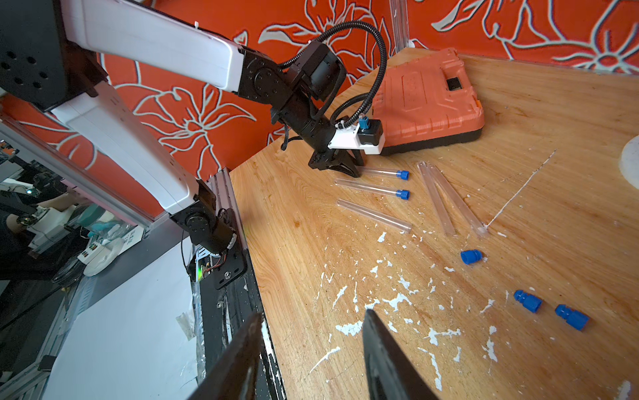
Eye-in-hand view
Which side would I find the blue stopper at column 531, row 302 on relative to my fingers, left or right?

Right.

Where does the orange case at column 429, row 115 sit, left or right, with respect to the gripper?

Right.

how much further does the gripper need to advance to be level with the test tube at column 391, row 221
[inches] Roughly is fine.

10 in.

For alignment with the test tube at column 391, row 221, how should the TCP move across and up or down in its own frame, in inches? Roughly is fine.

Right: 5 in, down: 5 in.

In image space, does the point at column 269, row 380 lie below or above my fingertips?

Below.

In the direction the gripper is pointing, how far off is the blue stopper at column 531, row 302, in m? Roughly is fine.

0.11 m.

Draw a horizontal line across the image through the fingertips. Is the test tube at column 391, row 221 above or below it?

Above.

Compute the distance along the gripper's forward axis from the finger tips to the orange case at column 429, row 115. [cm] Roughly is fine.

38 cm.

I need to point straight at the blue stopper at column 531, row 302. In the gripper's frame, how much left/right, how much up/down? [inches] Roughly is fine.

Right: 9 in, down: 5 in.

